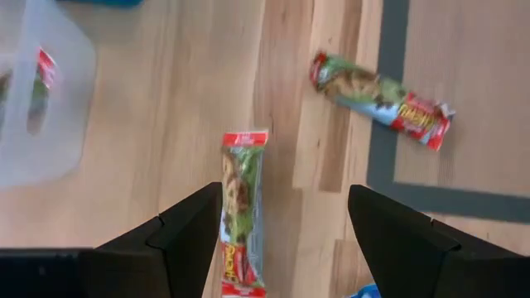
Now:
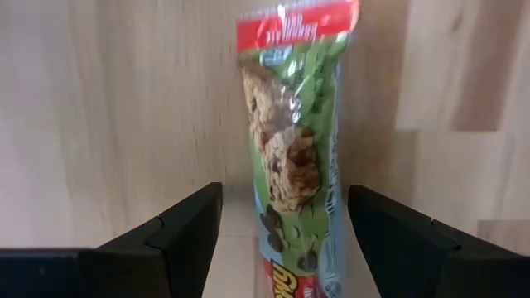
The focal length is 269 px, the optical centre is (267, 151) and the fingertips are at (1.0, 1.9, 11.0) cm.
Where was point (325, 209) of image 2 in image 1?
[251, 217]
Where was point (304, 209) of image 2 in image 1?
[241, 213]
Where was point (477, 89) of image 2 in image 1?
[329, 172]
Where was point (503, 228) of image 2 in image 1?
[348, 245]
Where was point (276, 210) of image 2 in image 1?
[229, 213]
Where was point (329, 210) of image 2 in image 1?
[253, 218]
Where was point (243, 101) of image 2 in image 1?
[221, 166]
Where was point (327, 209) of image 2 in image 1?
[252, 217]
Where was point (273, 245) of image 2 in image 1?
[226, 232]
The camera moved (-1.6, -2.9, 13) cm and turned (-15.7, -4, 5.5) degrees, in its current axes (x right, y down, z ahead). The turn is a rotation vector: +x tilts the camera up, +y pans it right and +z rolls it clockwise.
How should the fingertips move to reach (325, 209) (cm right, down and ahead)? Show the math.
In image 1: (251, 217)
Lens distortion: small
Without the rotation = (251, 217) rotated by (15.7, 4, -5.5) degrees = (273, 142)
Shift in y = 142 - 209 = -67 px
Pixels from centre = 142 - 151 = -9 px
Depth = (focal length * move down - pixels from centre * move ahead) / shift = (269 * (-2.9) - (-9) * 13) / (-67) = (-780.1 - (-117)) / (-67) = -663.1 / (-67) = 9.9 cm
Right of the camera = (x - centre x) * depth / focal length = (325 - 267) * 9.9 / 269 = 2.1 cm
Down from the camera = (y - centre y) * depth / focal length = (209 - 151) * 9.9 / 269 = 2.1 cm
From the fingertips = (right, down, depth) - fingertips = (2.1, 2.1, 9.9) - (1.0, 1.9, 11.0) = (1.1, 0.2, -1.1) cm
Would closing now pinch that exact spot? yes
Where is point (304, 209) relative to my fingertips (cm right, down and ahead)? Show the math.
In image 1: (241, 213)
Lens distortion: small
Without the rotation = (241, 213) rotated by (15.7, 4, -5.5) degrees = (263, 139)
Shift in y = 139 - 209 = -70 px
Pixels from centre = 139 - 151 = -12 px
Depth = (focal length * move down - pixels from centre * move ahead) / shift = (269 * (-2.9) - (-12) * 13) / (-70) = (-780.1 - (-156)) / (-70) = -624.1 / (-70) = 8.9 cm
Right of the camera = (x - centre x) * depth / focal length = (304 - 267) * 8.9 / 269 = 1.2 cm
Down from the camera = (y - centre y) * depth / focal length = (209 - 151) * 8.9 / 269 = 1.9 cm
From the fingertips = (right, down, depth) - fingertips = (1.2, 1.9, 8.9) - (1.0, 1.9, 11.0) = (0.2, 0.0, -2.1) cm
Would closing now pinch that exact spot? yes
